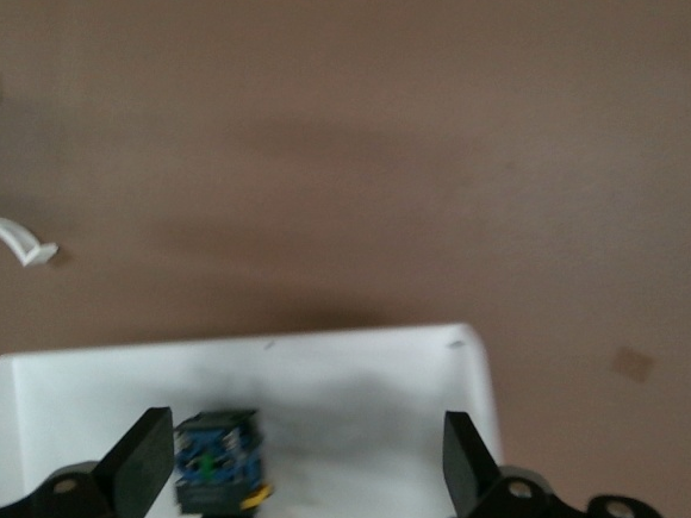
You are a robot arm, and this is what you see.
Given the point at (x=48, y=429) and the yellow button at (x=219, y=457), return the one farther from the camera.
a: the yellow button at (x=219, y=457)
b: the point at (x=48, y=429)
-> b
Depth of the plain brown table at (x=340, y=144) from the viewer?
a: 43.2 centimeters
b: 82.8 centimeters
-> a
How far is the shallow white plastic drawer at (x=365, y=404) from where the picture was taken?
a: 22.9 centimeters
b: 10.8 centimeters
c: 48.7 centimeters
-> a
